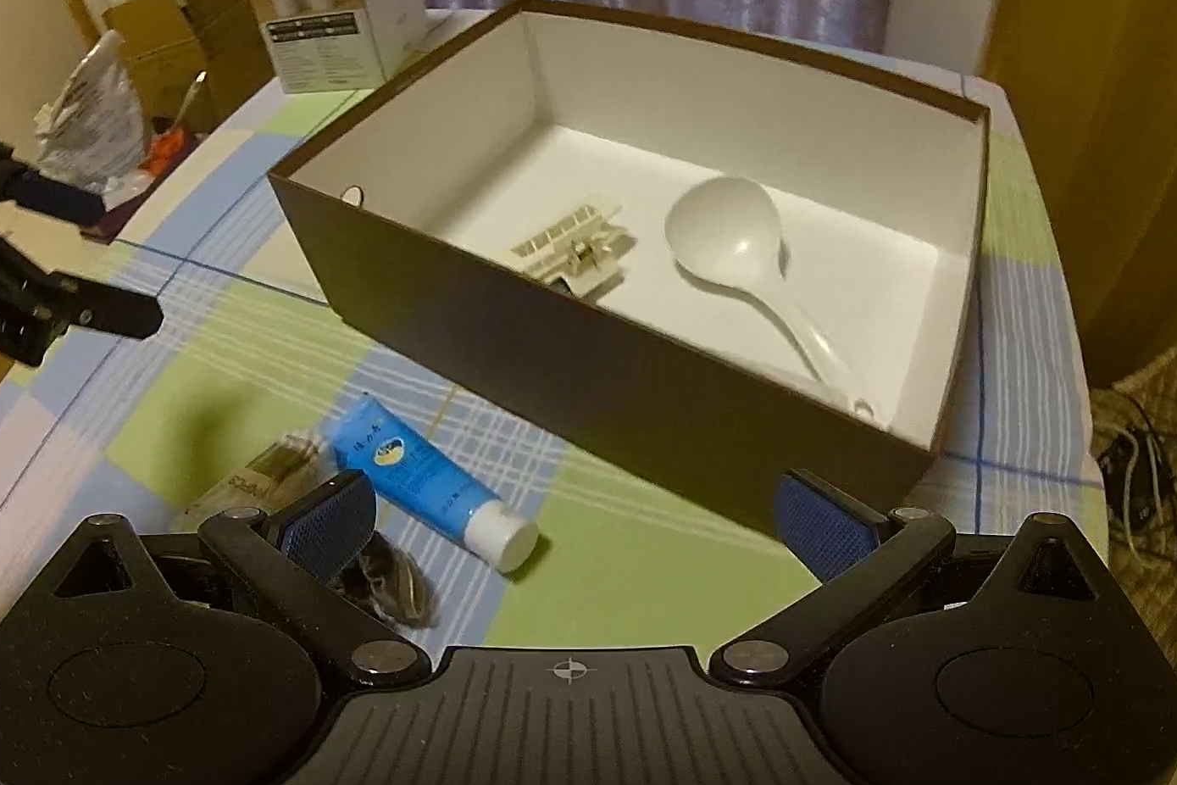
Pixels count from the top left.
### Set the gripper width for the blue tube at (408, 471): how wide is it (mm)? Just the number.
33

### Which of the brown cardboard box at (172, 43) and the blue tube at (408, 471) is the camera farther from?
brown cardboard box

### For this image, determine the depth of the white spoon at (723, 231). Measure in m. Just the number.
0.383

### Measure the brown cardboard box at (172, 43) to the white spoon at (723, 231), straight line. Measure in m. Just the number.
1.157

